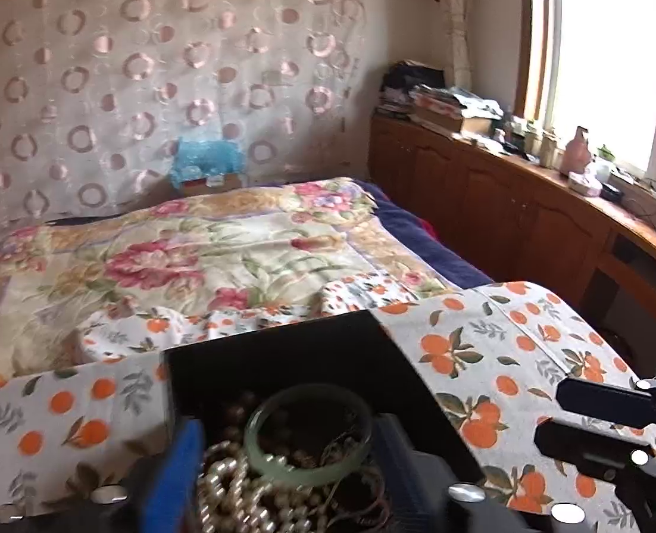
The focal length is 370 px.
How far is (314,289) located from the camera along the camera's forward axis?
0.835m

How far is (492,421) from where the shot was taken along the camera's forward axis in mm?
227

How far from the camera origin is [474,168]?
1.505 metres

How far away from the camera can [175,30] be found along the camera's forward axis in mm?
1434

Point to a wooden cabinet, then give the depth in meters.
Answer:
(555,222), 1.174 meters

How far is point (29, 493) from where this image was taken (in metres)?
0.134

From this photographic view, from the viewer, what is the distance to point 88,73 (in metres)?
1.324

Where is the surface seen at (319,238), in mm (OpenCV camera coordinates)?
(-22, -81, 1064)

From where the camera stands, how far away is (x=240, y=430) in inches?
7.50

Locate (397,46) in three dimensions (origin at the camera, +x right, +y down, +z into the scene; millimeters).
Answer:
(453, -1359, 1933)

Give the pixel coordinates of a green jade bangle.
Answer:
(309, 463)

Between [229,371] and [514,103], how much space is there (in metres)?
2.010

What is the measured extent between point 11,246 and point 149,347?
81.0cm

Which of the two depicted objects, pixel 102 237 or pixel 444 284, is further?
pixel 102 237

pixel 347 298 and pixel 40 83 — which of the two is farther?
pixel 40 83

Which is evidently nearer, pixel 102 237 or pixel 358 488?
pixel 358 488

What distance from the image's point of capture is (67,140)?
4.672 feet

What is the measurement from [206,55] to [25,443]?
190.4cm

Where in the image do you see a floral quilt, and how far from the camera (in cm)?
(199, 257), 94.1 cm

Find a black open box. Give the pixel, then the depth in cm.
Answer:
[324,349], 22.0 cm

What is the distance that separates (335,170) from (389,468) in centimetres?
216.9
